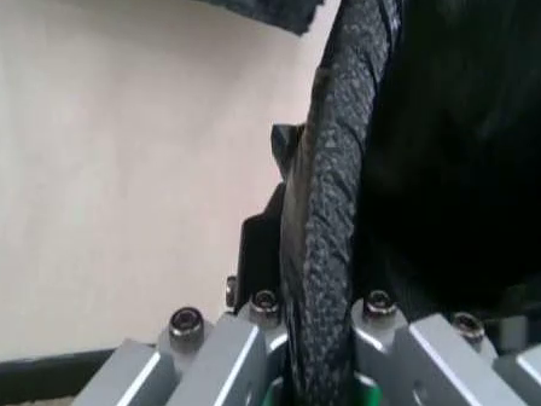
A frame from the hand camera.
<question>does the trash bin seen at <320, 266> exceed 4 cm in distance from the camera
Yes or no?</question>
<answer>yes</answer>
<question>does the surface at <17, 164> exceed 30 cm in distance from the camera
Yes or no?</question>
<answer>yes</answer>
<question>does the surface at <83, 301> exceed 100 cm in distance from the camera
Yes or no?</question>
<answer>no</answer>
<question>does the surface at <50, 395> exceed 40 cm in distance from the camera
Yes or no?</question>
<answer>yes</answer>
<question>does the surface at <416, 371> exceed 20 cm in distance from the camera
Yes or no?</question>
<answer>no</answer>
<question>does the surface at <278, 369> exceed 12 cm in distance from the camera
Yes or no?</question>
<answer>no</answer>
